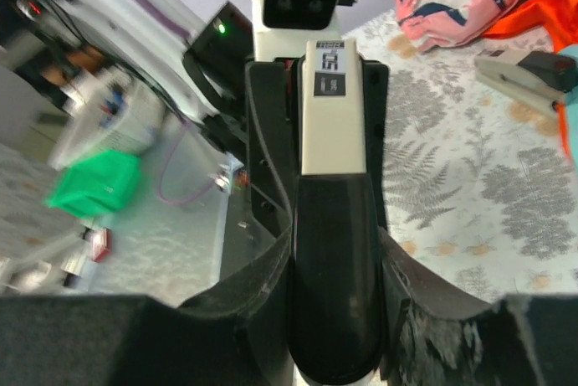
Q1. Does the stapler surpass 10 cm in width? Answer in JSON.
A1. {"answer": false}

